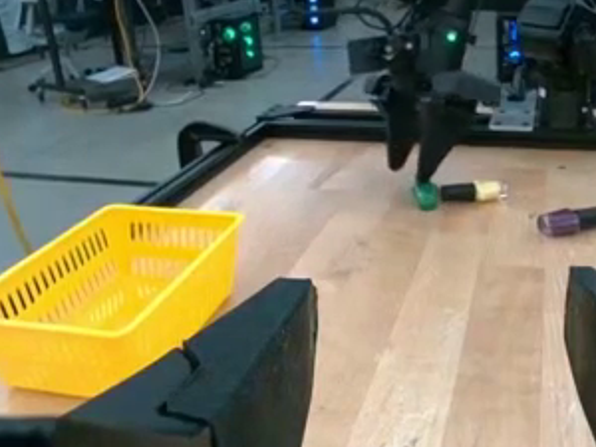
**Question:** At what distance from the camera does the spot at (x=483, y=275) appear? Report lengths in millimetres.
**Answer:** That's 464 millimetres.

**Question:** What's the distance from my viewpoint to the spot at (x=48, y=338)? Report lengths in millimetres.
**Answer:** About 363 millimetres from the camera.

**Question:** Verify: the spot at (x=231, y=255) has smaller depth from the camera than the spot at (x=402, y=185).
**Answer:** yes

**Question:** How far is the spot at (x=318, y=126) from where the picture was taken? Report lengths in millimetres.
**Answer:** It's roughly 794 millimetres from the lens.

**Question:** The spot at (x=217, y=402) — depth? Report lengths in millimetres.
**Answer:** Approximately 65 millimetres.

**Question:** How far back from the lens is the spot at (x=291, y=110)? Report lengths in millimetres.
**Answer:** The camera is 856 millimetres from the spot at (x=291, y=110).

